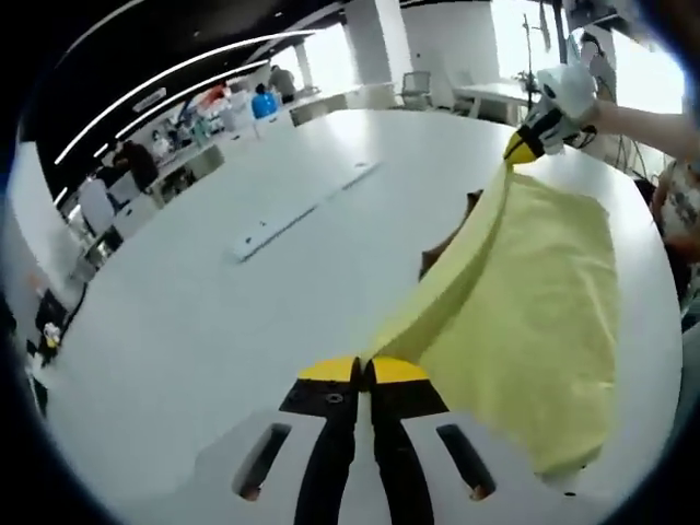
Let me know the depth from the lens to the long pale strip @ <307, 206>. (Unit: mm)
313 mm
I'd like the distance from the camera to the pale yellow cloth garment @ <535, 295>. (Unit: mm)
153 mm
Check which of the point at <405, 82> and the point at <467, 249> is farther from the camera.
the point at <405, 82>
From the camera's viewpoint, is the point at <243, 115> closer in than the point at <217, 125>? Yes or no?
yes
